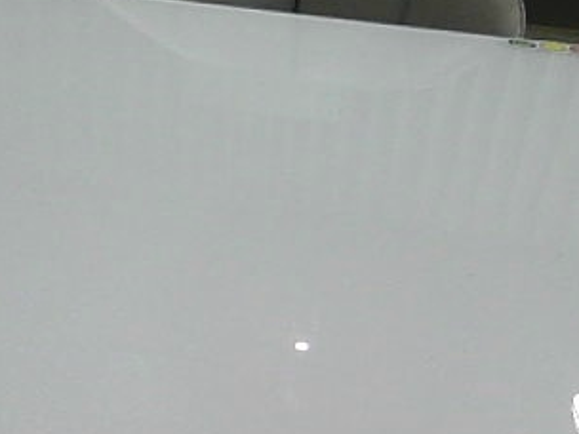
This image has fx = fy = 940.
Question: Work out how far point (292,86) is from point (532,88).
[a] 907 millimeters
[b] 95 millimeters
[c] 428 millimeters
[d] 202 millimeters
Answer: d

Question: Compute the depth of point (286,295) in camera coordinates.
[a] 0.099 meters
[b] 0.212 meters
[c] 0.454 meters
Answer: c

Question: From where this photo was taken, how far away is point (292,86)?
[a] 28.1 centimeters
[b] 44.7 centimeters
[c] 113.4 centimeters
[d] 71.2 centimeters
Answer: d

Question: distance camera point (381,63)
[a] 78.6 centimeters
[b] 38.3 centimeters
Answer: a

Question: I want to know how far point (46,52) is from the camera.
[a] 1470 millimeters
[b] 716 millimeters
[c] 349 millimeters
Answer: b

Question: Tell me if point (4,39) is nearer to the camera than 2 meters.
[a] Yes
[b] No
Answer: a

